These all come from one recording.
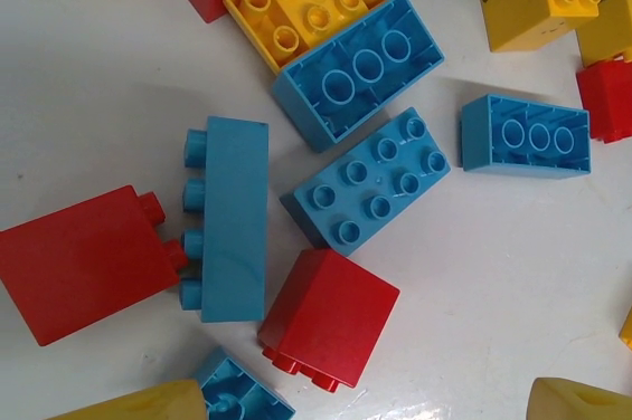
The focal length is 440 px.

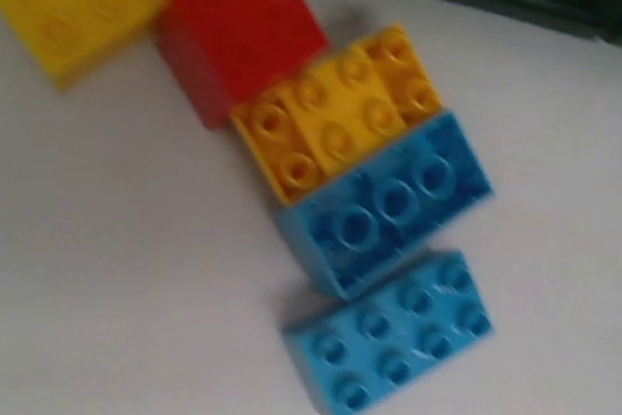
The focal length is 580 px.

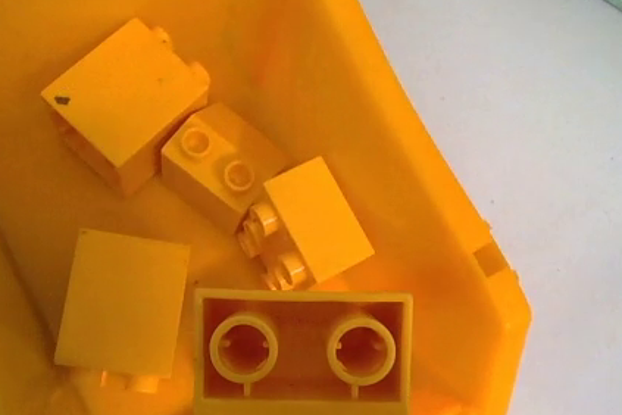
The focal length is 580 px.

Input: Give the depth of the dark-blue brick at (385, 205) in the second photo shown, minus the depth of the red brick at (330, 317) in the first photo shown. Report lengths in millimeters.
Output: 33
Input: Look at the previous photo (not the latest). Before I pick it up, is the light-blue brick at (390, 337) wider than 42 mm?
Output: no
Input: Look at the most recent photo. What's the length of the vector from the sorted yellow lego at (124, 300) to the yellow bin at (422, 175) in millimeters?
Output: 87
